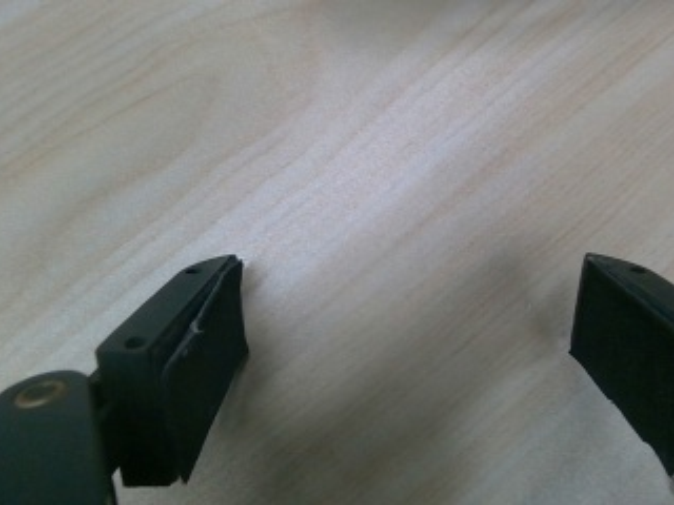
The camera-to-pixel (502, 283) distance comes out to eleven centimetres.
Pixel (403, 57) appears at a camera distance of twelve centimetres.
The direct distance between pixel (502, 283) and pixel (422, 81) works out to five centimetres.
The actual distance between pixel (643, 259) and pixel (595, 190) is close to two centimetres.
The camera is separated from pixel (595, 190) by eleven centimetres.
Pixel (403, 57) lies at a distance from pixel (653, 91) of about seven centimetres.
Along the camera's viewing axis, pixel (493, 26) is twelve centimetres out.
